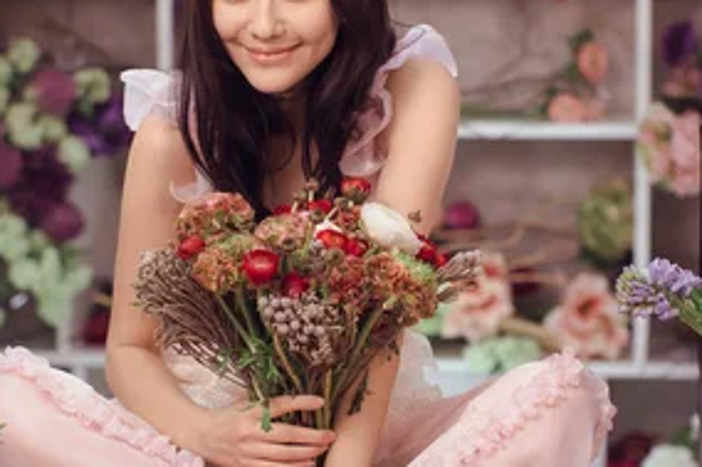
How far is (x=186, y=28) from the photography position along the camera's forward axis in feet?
7.67

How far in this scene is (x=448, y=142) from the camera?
2.33m

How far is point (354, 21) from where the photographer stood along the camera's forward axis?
2284 millimetres

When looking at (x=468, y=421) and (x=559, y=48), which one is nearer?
(x=468, y=421)

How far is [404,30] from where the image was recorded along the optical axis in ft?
8.40

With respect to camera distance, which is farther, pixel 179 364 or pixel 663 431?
pixel 663 431

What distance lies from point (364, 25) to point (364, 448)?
0.53 metres

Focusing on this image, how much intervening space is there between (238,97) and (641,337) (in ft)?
5.62

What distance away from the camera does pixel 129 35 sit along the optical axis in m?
4.16

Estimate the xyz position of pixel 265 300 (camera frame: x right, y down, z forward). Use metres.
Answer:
(-0.09, 0.07, 1.98)

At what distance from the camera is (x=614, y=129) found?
3880mm

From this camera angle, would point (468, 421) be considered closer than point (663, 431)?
Yes

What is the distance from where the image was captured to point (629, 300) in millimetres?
2066

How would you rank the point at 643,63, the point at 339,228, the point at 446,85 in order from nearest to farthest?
the point at 339,228 → the point at 446,85 → the point at 643,63

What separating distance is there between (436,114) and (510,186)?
1.84 m

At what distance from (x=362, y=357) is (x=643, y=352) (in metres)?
1.88

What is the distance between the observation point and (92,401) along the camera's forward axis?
85.1 inches

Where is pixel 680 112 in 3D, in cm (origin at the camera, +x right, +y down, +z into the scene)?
(69, -25, 387)

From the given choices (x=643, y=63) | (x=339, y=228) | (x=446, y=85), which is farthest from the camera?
(x=643, y=63)

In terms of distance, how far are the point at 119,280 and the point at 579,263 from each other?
73.4 inches

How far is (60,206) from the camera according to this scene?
3.92m

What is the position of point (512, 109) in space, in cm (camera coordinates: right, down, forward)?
(36, -27, 408)

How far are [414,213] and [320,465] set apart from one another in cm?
32
